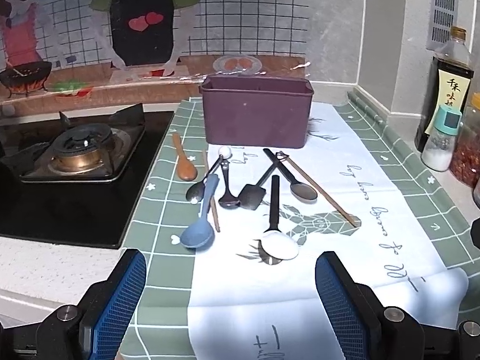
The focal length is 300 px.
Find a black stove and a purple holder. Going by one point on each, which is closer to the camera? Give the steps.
Black stove: pixel (36, 182), depth: about 42.7 cm
Purple holder: pixel (257, 110), depth: about 48.6 cm
Comparison: 42.7 < 48.6
Answer: black stove
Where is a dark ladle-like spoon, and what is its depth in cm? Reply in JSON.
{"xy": [298, 182], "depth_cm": 42.6}
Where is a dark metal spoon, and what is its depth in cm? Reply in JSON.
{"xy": [228, 187], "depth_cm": 42.3}
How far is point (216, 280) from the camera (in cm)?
28.8
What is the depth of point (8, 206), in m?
0.37
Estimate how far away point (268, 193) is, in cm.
41.2
